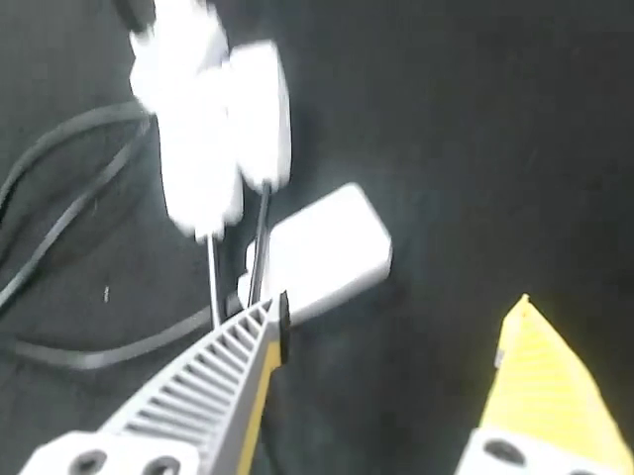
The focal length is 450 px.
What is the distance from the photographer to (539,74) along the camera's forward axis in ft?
0.658

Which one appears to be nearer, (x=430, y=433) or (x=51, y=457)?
(x=51, y=457)

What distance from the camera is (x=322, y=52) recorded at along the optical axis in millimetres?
223

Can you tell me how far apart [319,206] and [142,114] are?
0.115 m

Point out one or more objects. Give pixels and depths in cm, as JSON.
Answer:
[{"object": "white socket block", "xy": [323, 252], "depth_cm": 16.5}]

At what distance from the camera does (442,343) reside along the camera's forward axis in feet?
0.543

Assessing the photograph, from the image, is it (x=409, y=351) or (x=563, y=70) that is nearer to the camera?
(x=409, y=351)

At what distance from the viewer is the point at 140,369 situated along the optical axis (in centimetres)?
17.8

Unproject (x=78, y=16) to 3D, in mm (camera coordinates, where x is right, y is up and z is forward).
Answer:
(-131, 124, 261)

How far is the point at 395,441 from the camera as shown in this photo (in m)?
0.156

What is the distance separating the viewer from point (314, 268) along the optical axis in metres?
0.163

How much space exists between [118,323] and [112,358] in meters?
0.014

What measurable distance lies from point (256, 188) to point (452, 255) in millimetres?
88

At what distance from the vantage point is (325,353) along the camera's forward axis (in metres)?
0.170

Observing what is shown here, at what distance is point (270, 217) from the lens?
19.5 centimetres

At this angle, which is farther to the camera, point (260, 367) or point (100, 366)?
point (100, 366)

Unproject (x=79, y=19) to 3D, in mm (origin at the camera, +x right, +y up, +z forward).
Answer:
(-130, 122, 259)

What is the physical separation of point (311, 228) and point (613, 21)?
6.78 inches
